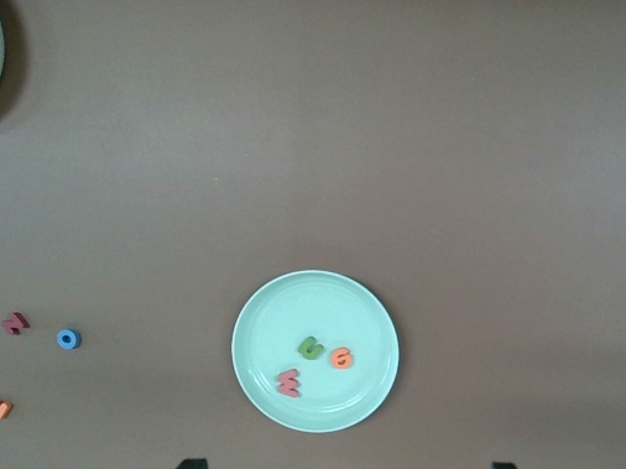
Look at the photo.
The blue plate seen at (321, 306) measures 19.9 centimeters across.
